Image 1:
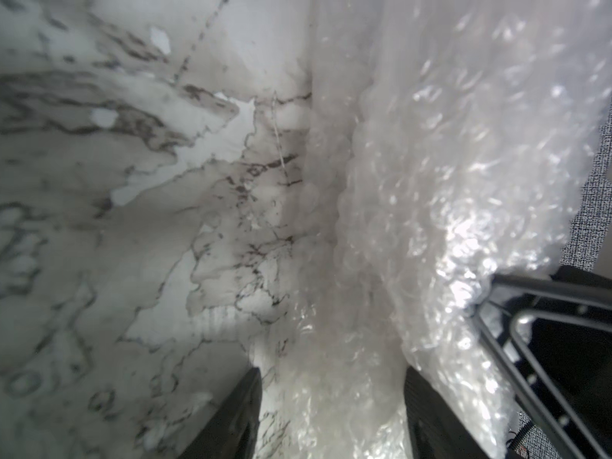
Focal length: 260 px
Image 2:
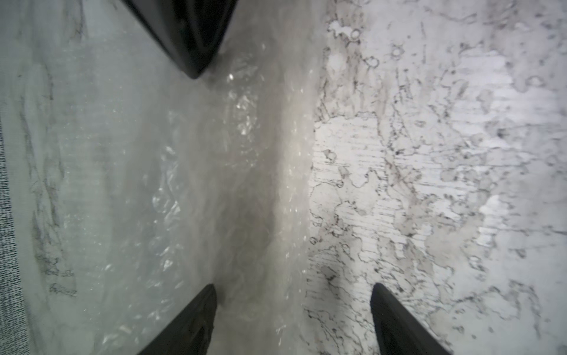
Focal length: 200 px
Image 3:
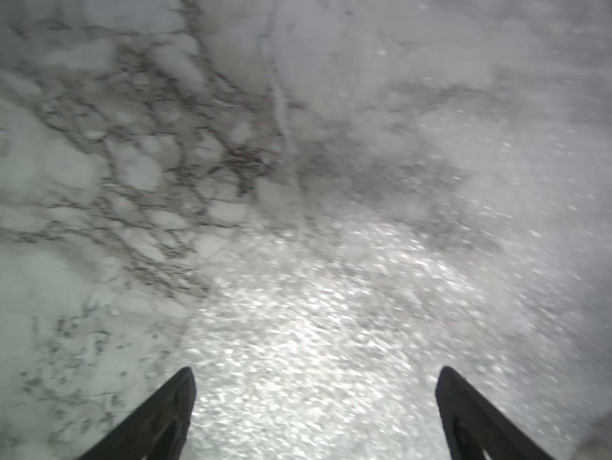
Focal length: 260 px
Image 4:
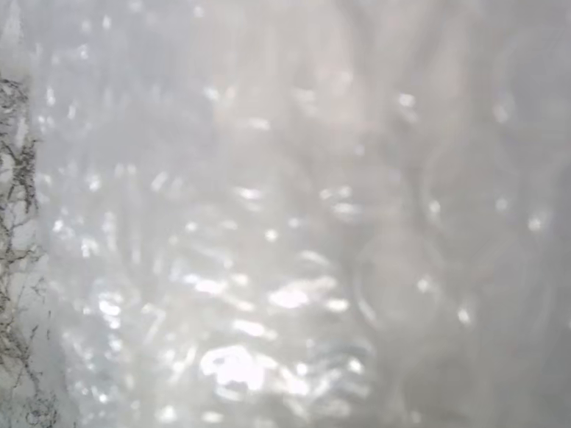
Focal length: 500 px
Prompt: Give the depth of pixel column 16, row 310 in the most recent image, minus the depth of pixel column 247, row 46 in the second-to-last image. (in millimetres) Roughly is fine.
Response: 97 millimetres

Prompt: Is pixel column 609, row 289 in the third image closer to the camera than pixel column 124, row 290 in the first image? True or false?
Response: false

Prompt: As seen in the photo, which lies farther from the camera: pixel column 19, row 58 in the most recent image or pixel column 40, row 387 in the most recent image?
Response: pixel column 19, row 58 in the most recent image

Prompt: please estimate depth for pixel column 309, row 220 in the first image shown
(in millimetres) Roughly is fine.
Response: 100 millimetres

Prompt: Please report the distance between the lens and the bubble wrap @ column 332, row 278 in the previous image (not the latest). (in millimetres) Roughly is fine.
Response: 175 millimetres

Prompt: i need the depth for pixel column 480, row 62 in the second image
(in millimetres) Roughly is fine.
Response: 101 millimetres

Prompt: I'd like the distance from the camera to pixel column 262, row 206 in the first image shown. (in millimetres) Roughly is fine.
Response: 89 millimetres

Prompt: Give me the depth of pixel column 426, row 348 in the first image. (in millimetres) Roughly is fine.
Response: 89 millimetres

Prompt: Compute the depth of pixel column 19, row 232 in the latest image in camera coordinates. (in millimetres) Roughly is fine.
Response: 263 millimetres

